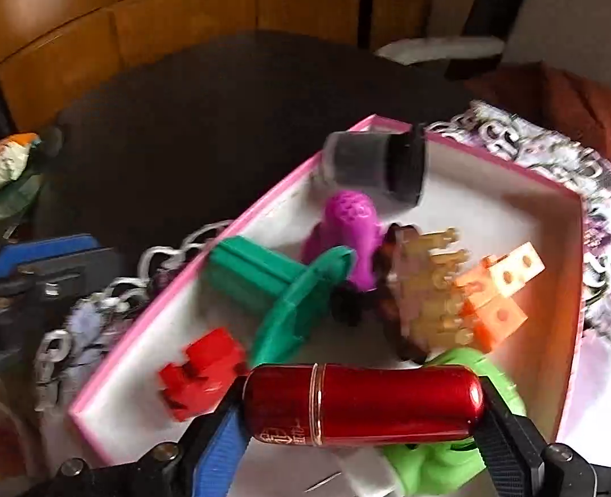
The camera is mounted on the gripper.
Q1. Can you tell how far the point at (488, 142) is from the camera in mm?
A1. 293 millimeters

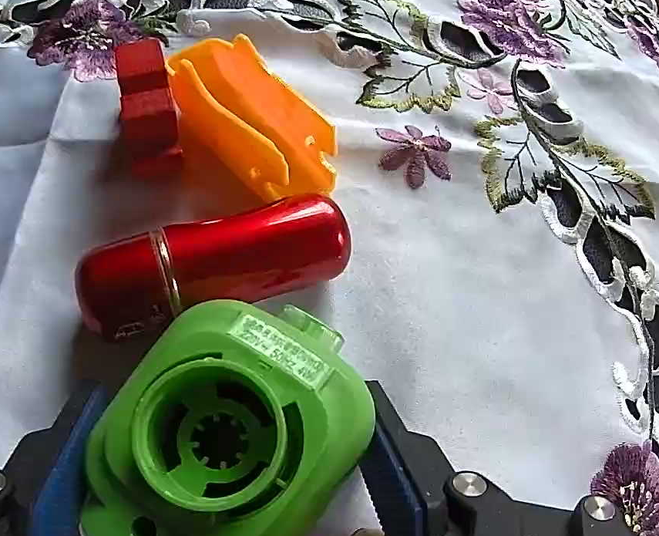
Q2. Can you tell how far the point at (546, 219) is from the camera in mm?
A2. 163 millimeters

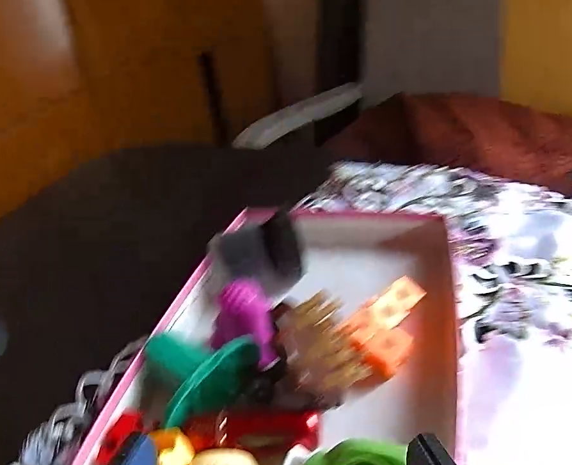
Q3. Can you tell how far the point at (204, 423) is from the camera in mm?
A3. 176 millimeters

